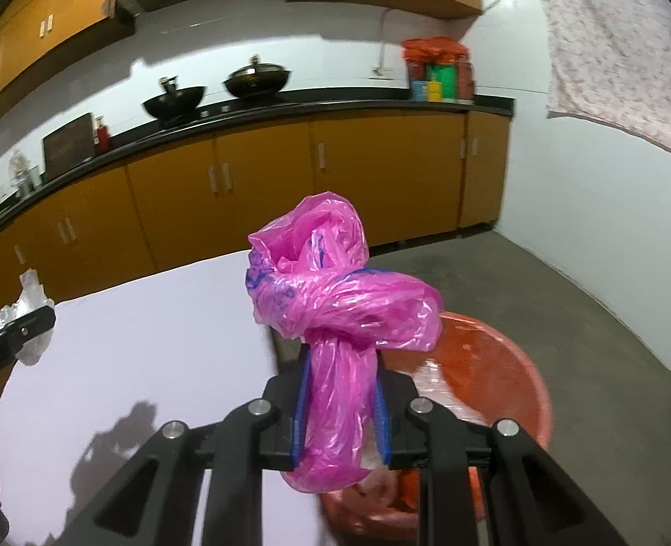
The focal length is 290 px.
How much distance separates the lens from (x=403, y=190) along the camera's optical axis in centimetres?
130.5

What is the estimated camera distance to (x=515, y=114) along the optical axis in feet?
3.98

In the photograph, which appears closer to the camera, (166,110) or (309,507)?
(309,507)

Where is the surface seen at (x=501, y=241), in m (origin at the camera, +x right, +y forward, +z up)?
(1.006, 1.531, 0.196)

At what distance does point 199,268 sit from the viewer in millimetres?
498

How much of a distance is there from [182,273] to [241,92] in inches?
40.08

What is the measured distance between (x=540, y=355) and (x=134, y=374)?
45.68 inches

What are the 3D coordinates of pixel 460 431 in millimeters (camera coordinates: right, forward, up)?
(33, 63, -42)

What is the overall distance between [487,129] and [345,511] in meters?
1.66

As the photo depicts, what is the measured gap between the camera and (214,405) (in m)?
0.26

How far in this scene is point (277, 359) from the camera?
316 mm

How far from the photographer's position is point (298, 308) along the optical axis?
105 mm

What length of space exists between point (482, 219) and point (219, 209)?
4.722 feet

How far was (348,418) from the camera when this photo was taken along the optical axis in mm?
93

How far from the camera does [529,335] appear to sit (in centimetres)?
91.3

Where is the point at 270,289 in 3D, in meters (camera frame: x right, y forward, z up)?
(-0.026, 0.112, -0.006)

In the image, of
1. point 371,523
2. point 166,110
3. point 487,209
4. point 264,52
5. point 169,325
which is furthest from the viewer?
point 487,209

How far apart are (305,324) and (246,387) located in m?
0.22

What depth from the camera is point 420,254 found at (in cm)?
145.8

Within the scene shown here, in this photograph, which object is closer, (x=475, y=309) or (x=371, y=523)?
(x=371, y=523)

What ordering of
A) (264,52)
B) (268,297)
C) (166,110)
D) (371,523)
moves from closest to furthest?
(268,297) < (371,523) < (166,110) < (264,52)

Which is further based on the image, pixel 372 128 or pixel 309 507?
pixel 372 128

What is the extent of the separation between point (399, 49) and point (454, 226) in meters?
1.21
